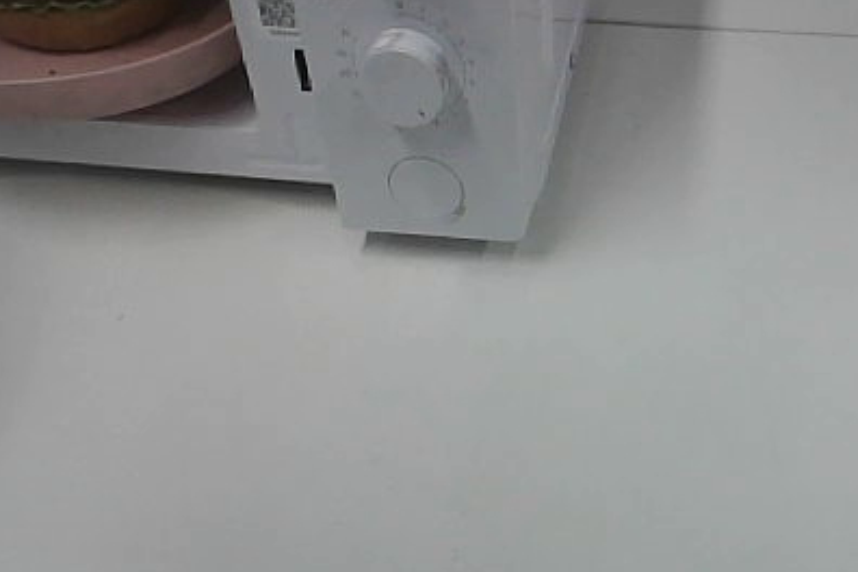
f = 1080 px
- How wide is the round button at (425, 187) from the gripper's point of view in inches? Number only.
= 1.3
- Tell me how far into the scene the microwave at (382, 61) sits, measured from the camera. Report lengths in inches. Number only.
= 16.9
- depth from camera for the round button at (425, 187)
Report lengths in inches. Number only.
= 19.2
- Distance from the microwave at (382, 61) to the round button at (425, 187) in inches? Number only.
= 2.8
